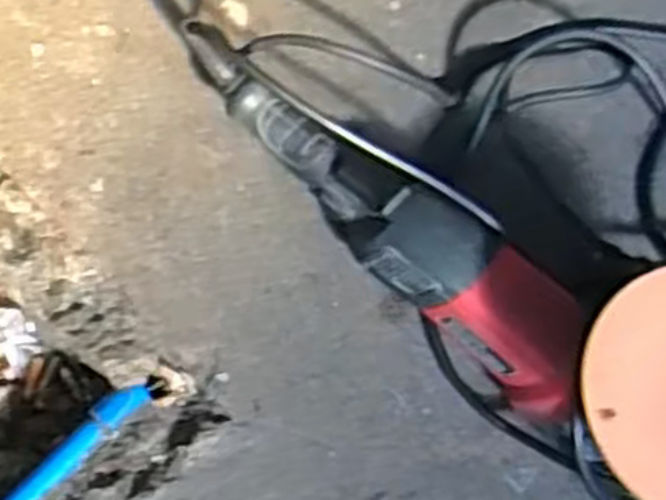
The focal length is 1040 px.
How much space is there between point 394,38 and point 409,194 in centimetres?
17.3

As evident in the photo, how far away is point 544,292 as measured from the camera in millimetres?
675

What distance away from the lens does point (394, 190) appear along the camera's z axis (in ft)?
2.271

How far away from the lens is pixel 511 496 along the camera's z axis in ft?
2.335

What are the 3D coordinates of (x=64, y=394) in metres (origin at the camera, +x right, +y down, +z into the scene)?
(-0.195, 0.104, 0.737)

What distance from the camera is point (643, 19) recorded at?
84.7 cm

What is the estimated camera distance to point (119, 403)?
686 mm

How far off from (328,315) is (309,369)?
4.2cm

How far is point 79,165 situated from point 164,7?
141 mm

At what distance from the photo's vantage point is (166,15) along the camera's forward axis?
2.584 feet

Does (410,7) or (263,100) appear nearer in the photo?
(263,100)

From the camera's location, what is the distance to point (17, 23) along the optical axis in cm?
76.1

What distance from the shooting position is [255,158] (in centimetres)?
75.8

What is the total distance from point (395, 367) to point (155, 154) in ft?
0.745

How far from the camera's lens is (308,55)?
0.785 m

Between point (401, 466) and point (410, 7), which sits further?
point (410, 7)

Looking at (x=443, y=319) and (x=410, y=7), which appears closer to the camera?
(x=443, y=319)

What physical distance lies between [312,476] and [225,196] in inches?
8.11

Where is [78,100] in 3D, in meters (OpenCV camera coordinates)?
(-0.185, -0.109, 0.754)

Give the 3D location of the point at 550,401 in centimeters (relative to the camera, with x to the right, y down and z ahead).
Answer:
(13.5, 9.6, 67.6)

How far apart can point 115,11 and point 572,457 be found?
45.0cm
